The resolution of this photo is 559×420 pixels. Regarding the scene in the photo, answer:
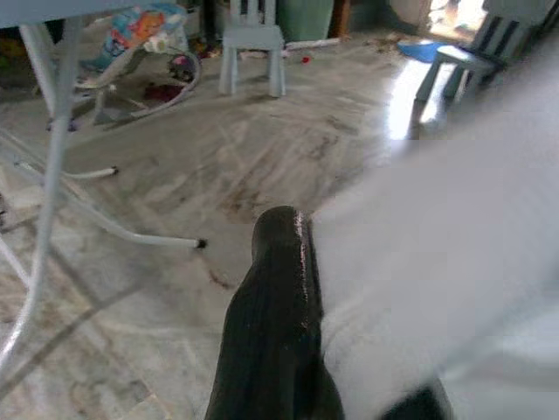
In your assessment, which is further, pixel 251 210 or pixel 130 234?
pixel 251 210

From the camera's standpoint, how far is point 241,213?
3.857ft

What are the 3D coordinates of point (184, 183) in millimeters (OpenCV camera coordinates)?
(-348, -92, 1261)

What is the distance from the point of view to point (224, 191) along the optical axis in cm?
124.7

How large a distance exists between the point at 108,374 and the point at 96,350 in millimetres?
68

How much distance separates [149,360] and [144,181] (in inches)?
25.58

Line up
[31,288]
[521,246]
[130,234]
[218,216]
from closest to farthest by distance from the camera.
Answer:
[521,246]
[31,288]
[130,234]
[218,216]

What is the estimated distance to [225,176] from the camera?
131.0 centimetres

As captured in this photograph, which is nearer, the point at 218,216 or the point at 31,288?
the point at 31,288

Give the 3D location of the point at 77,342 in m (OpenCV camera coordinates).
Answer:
(-0.480, 0.311, 0.825)

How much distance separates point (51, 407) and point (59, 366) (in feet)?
0.278

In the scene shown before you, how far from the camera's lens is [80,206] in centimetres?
78.2

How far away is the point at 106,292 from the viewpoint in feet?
3.020

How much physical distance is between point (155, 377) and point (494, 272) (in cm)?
86.1

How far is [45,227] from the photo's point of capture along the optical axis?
0.695m

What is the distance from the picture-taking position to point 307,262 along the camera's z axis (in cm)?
7.0

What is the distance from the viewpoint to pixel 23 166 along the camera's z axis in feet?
2.144

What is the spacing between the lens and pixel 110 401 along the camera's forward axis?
29.31 inches

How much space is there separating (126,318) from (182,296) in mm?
142

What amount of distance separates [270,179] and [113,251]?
58.3 centimetres

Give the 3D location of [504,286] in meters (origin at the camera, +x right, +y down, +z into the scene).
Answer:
(0.046, 0.016, 0.073)

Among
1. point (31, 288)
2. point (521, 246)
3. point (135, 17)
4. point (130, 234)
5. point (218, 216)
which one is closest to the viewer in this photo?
point (521, 246)

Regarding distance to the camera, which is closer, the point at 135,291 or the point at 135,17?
the point at 135,291
